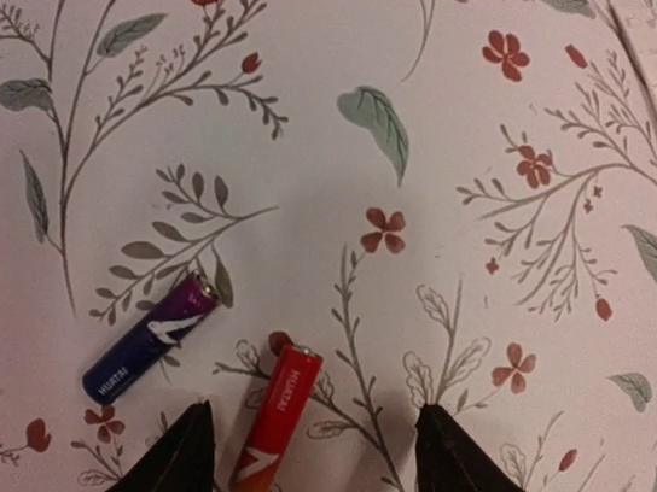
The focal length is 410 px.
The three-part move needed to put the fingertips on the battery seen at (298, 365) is 0.4 centimetres to the left, 1.7 centimetres up and 0.5 centimetres forward.
